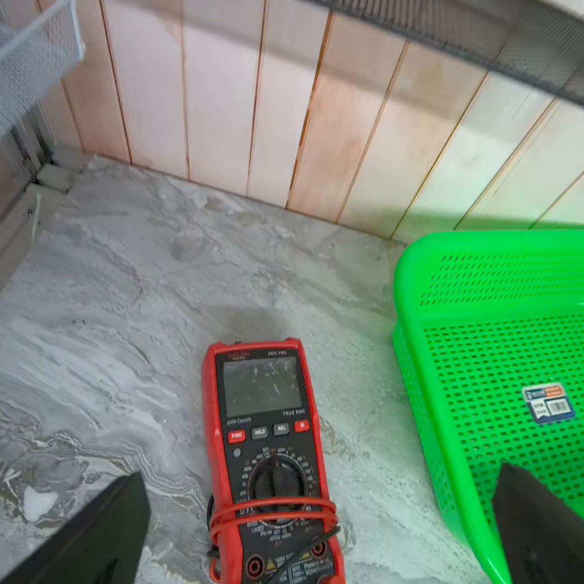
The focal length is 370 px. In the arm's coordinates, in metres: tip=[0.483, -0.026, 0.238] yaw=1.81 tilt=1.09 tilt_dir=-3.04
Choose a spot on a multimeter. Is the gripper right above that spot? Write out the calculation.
Multimeter: at (273, 519)
Spot straight below the gripper: (259, 522)
Offset right in the image ≈ 0.010 m
Offset up in the image ≈ 0.002 m
Image right, in the arm's axes = (cos(yaw), sin(yaw)) = (cos(1.81), sin(1.81)) = (-0.237, 0.972)
Image up, in the arm's axes = (-sin(yaw), cos(yaw)) = (-0.972, -0.237)
Move = offset right × image right + offset up × image up = 0.010 × (-0.237, 0.972) + 0.002 × (-0.972, -0.237) = (-0.004, 0.009) m
Target = tip + move = (0.483, -0.026) + (-0.004, 0.009) = (0.479, -0.017) m
Length of the move = √((-0.004)² + 0.009²) = 0.010 m
Lined up (within 0.02 m)? 0.010 < 0.02, so yes
